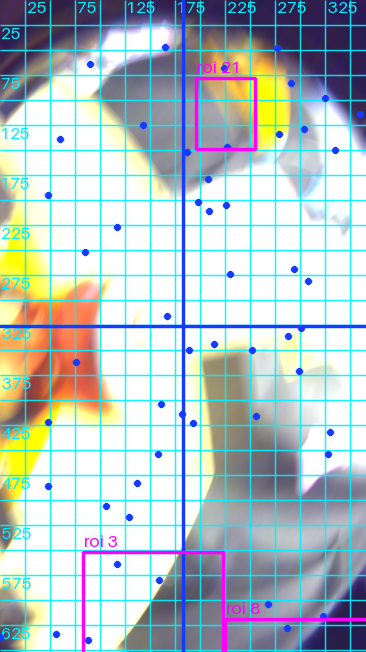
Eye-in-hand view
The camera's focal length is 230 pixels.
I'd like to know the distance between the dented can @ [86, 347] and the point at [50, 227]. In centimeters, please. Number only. 23.6
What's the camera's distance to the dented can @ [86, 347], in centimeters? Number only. 6.9
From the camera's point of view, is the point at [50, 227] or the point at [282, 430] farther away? point at [282, 430]
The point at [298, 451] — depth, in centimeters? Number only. 51.6
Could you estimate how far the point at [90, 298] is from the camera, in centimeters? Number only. 7.5
